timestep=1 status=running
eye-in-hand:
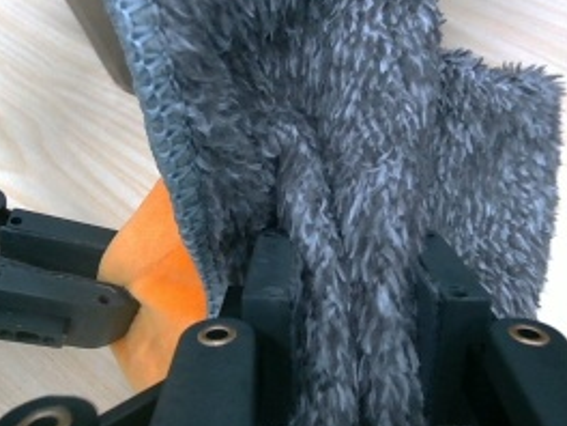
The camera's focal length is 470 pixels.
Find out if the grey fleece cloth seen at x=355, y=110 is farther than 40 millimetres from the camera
Yes

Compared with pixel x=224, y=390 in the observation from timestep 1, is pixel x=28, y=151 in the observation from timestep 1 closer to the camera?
No

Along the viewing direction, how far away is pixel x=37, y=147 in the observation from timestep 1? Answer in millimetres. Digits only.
284

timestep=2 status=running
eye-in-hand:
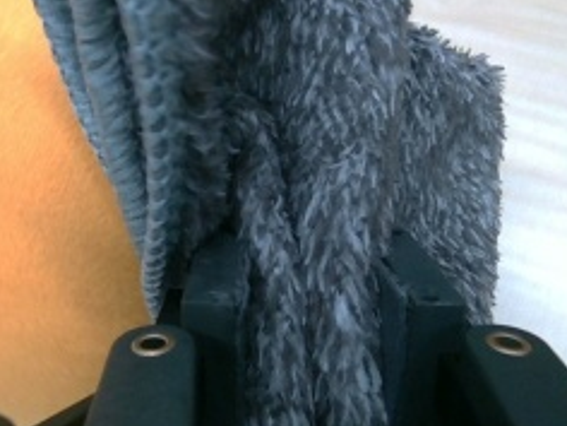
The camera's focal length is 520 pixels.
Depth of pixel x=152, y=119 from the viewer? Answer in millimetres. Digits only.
79

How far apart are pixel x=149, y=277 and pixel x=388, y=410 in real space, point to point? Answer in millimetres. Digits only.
45

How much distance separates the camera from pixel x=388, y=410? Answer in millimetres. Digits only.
81

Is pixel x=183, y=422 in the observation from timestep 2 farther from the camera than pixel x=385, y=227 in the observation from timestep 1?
No

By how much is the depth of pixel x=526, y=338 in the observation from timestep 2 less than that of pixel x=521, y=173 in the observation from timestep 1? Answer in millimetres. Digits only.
51

